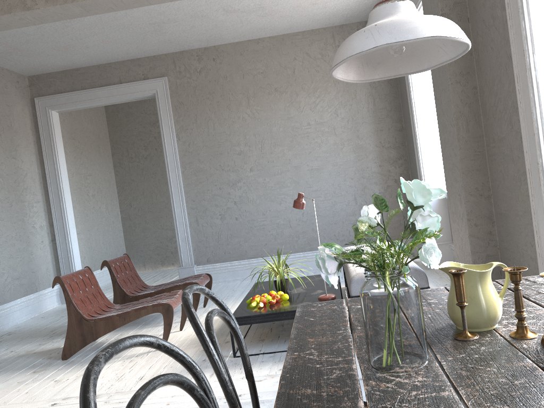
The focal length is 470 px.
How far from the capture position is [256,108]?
6.51 m

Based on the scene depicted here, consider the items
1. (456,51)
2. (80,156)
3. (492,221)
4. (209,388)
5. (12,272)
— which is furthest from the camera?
(80,156)

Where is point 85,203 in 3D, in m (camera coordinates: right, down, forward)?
(-3.46, 0.00, 7.87)

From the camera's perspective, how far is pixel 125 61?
21.7ft

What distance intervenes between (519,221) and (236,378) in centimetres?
206

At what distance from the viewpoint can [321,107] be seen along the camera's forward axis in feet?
21.2

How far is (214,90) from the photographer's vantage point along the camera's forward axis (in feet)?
21.5

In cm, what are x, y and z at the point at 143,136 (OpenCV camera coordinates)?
(-287, -129, 904)

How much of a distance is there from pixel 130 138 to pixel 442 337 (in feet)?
28.7

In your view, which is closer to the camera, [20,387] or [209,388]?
[209,388]

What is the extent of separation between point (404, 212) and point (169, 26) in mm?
3822

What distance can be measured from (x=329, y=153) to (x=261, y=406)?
4.34 meters

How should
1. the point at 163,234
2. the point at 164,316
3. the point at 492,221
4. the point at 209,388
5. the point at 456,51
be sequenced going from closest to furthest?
the point at 209,388, the point at 456,51, the point at 492,221, the point at 164,316, the point at 163,234

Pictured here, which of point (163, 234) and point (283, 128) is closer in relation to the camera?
point (283, 128)

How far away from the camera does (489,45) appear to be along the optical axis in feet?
10.0

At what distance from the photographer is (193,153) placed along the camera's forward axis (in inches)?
260

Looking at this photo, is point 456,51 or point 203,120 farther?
point 203,120

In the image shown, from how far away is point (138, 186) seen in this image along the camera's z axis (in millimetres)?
9079

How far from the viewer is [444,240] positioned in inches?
218

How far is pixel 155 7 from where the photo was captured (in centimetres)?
504

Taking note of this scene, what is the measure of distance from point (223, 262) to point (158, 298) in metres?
2.39

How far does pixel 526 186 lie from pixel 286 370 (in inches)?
87.8

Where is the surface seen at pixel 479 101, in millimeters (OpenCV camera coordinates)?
(1337, -733, 3354)
